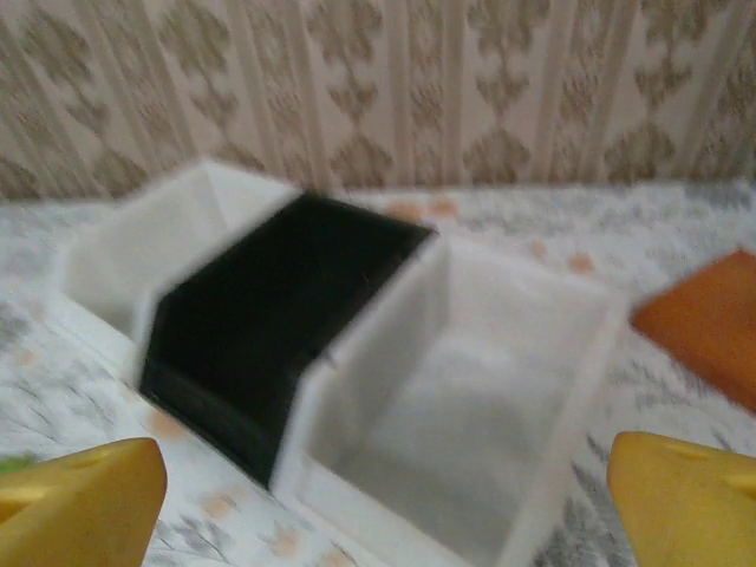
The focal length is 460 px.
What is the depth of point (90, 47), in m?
0.436
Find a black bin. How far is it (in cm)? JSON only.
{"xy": [273, 320], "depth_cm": 36.1}
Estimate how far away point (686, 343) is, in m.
0.296
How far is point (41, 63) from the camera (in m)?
0.450
